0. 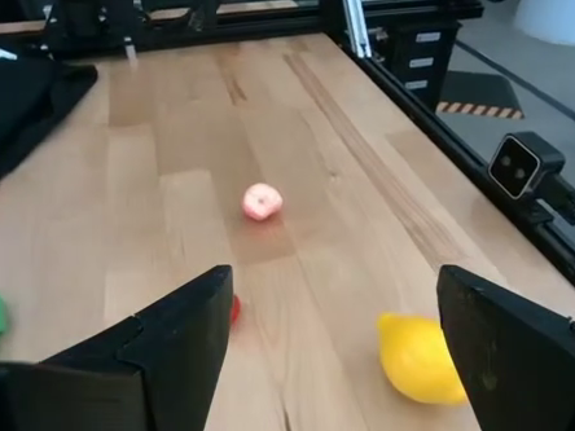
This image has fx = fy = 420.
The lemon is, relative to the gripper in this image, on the right.
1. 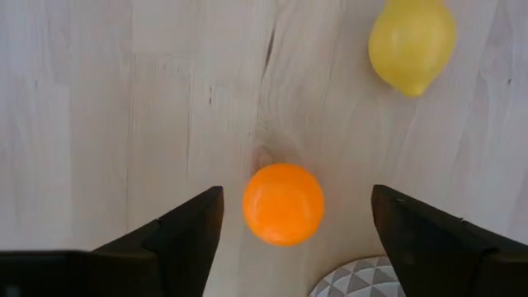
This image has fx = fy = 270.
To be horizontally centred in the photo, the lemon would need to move left.
